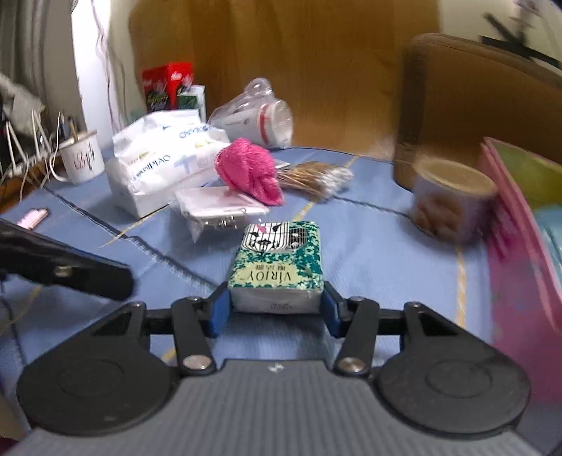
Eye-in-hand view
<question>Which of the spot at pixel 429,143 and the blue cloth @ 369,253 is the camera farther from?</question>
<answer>The spot at pixel 429,143 is deeper.</answer>
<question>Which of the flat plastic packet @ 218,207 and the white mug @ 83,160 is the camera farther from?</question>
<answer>The white mug is deeper.</answer>
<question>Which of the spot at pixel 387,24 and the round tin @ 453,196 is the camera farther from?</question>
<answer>The spot at pixel 387,24 is deeper.</answer>
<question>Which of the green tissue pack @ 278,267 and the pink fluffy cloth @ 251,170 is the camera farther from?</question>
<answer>The pink fluffy cloth is deeper.</answer>
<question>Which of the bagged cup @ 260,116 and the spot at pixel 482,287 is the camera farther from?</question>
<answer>The bagged cup @ 260,116 is deeper.</answer>
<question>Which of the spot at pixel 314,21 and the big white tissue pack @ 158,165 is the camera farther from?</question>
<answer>The spot at pixel 314,21 is deeper.</answer>
